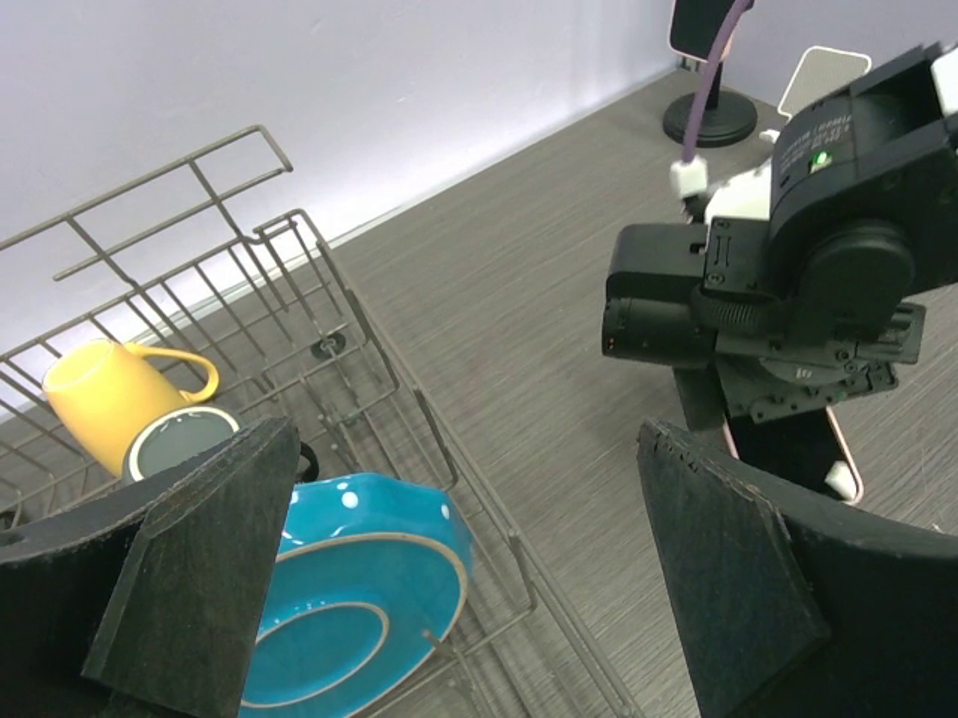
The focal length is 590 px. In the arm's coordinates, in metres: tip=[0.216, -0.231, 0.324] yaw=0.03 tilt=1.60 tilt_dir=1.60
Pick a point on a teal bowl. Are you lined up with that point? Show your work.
Teal bowl: at (374, 560)
Spot straight below the gripper: (550, 701)
Error right in the image ≈ -0.067 m
Error up in the image ≈ 0.027 m
Image right, in the arm's axes = (cos(yaw), sin(yaw)) = (cos(0.03), sin(0.03)) = (1.000, 0.030)
Image up, in the arm's axes = (-sin(yaw), cos(yaw)) = (-0.030, 1.000)
Move = error right * image right + error up * image up = -0.067 * (1.000, 0.030) + 0.027 * (-0.030, 1.000) = (-0.068, 0.025) m
Goal = tip + move = (0.216, -0.231) + (-0.068, 0.025) = (0.148, -0.206) m
Length of the move = sqrt((-0.068)^2 + 0.025^2) = 0.072 m
Lined up (within 0.02 m)? 0.072 >= 0.02, so no
